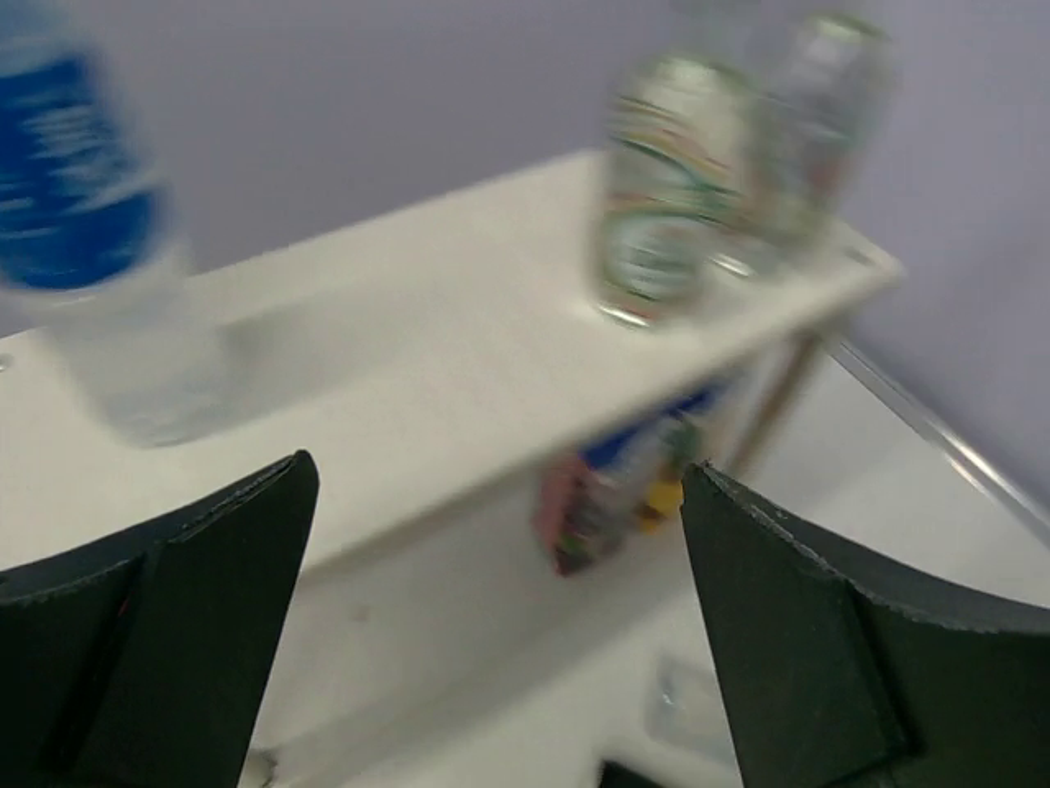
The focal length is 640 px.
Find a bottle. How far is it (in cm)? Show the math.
Position in the image: (676, 176)
Endpoints: (609, 153), (745, 168)
Size in pixels = √((745 − 609)² + (168 − 153)²) = 137 px
Physical size ≈ 6.1 cm
Depth = focal length × physical size ÷ size in pixels = 640 × 6.1 ÷ 137 = 28.5 cm
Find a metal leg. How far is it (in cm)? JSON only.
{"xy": [799, 368], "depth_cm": 46.9}
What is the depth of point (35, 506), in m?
0.272
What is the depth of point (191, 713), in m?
0.096
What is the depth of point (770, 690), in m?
0.096
